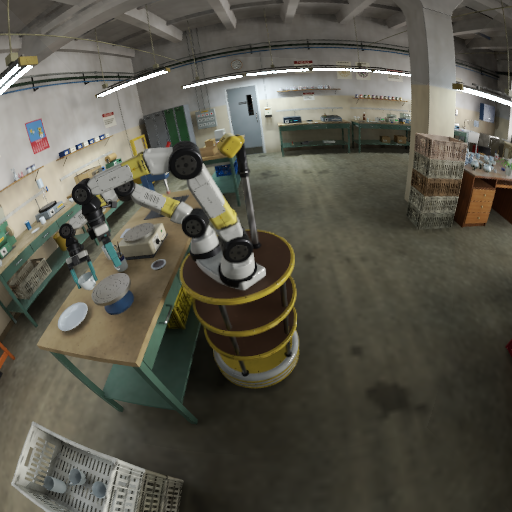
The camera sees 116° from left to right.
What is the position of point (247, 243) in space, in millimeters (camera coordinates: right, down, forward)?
(-32, -46, 941)

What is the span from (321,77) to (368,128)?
197.7cm

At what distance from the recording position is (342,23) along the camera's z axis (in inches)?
172.33

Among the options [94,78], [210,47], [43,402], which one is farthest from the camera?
[210,47]

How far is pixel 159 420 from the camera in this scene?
138.9 cm

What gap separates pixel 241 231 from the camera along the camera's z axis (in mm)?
919

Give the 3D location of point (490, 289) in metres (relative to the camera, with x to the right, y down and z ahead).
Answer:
(2.393, 0.342, 1.784)

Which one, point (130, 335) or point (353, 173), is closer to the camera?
point (130, 335)

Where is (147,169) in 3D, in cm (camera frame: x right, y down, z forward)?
(-32.1, -25.6, 67.2)

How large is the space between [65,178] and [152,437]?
4.303 metres

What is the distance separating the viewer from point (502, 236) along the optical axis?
2.392m

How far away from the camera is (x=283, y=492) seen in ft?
3.139

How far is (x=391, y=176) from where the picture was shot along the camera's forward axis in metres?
4.406

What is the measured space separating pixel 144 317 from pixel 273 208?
116.69 inches

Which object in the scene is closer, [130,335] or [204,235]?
[130,335]

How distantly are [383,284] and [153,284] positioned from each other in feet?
6.439

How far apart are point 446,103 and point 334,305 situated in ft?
9.770

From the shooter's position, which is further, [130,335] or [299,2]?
[299,2]

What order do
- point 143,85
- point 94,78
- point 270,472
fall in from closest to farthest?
point 270,472 → point 94,78 → point 143,85

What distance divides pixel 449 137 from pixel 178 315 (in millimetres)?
3674

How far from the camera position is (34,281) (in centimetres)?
235.7

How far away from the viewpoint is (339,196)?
382.5cm

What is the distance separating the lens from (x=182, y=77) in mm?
5531
